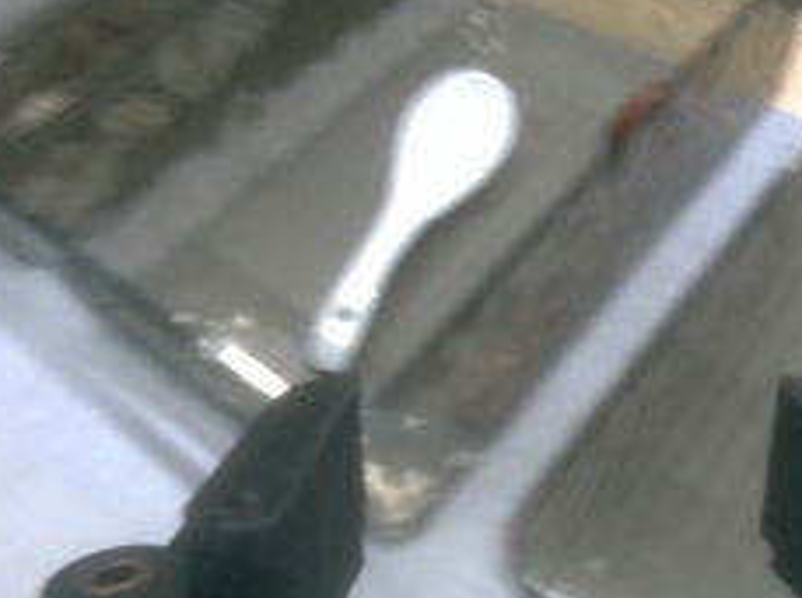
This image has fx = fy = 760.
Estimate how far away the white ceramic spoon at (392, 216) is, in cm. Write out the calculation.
Actual size ≈ 12.2 cm
Edges: (309, 330), (496, 77)
Apparent size = √((496 - 309)² + (330 - 77)²) = 315 px
Depth = focal length · actual size / apparent size = 760 · 12.2 / 315 = 29.4 cm
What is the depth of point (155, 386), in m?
0.260
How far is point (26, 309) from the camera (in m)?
0.282
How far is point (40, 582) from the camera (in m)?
0.226
